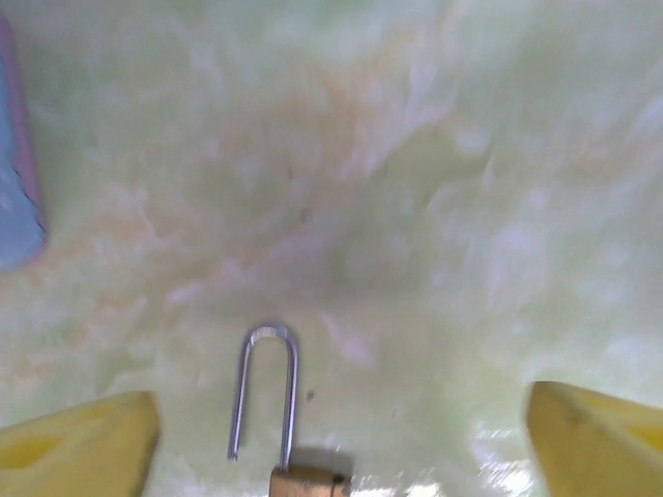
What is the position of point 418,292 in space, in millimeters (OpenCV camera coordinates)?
(33, 17, 158)

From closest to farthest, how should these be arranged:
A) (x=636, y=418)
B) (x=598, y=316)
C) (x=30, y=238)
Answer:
(x=636, y=418) → (x=598, y=316) → (x=30, y=238)

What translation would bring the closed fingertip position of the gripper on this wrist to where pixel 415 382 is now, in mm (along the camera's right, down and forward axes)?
(30, 15, 63)

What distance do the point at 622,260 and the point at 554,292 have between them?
2.7 centimetres

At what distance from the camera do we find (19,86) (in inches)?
7.26

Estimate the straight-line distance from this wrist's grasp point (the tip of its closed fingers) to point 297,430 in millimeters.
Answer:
78

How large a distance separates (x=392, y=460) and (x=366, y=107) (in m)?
0.140

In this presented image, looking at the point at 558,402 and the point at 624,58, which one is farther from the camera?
the point at 624,58

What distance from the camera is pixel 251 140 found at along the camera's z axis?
0.170m

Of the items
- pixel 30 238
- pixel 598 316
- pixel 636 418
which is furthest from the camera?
pixel 30 238

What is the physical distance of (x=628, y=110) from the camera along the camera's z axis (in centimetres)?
15.2

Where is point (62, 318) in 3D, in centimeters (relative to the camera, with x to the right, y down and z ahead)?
(-12.0, 3.1, 17.6)

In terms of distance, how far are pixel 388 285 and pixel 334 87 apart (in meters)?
0.085

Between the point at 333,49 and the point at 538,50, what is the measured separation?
0.082 metres

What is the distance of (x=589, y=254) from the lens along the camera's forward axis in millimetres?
151

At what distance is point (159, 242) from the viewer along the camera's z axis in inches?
6.79

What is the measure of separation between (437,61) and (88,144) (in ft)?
0.512

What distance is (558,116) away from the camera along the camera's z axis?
155 millimetres

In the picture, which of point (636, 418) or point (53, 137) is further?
point (53, 137)

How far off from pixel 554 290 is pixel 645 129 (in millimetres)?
70

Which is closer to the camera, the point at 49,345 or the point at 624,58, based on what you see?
the point at 624,58

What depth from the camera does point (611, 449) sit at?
6.6cm

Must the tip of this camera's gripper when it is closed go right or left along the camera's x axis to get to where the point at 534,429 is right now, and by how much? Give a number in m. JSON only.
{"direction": "right", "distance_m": 0.044}

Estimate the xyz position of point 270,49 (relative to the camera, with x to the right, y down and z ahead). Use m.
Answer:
(-0.027, -0.086, 0.171)

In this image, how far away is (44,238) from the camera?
17.9 centimetres

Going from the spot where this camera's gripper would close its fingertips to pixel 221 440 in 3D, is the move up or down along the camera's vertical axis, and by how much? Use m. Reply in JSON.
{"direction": "down", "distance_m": 0.042}

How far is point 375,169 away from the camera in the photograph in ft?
0.534
